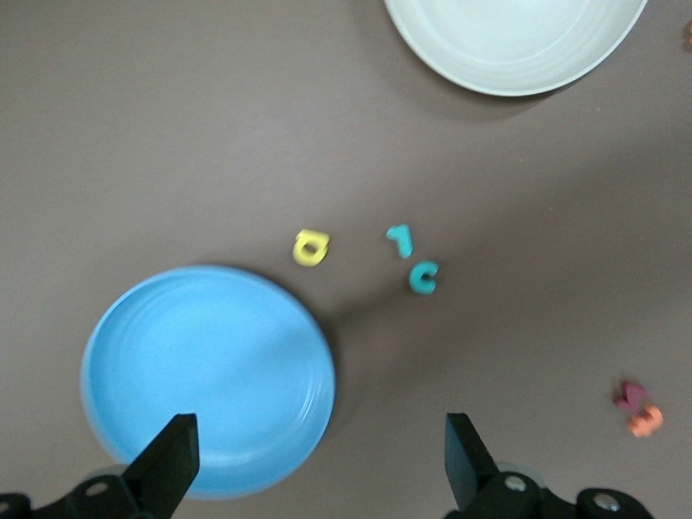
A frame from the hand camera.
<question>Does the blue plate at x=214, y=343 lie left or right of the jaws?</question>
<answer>It's left for the blue plate at x=214, y=343.</answer>
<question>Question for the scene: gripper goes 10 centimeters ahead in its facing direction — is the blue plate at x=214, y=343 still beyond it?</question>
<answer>yes</answer>
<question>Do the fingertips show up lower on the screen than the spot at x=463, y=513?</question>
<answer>No.</answer>
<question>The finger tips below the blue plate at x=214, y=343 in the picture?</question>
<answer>Yes.</answer>
